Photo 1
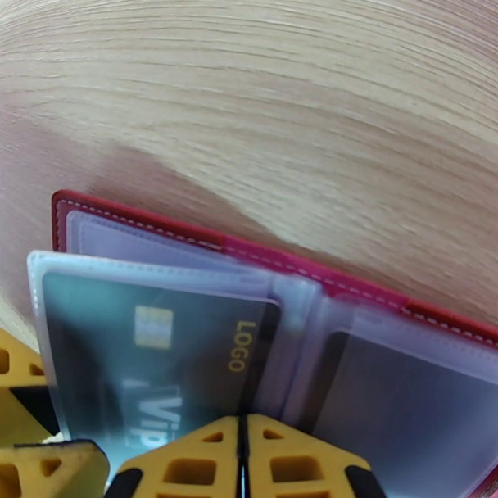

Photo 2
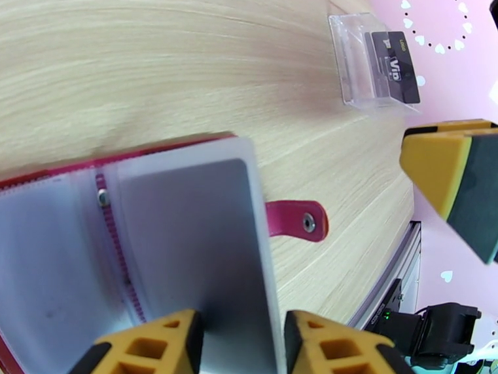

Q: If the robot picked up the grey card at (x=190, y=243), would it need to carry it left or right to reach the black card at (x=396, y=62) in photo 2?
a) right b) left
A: a
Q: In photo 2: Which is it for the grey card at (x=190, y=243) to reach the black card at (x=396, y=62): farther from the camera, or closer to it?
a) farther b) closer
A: a
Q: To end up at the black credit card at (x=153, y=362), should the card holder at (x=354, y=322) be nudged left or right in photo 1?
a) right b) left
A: b
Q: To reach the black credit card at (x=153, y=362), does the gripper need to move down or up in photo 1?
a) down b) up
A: b
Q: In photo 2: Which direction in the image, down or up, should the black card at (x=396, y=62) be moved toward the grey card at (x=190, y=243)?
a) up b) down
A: b
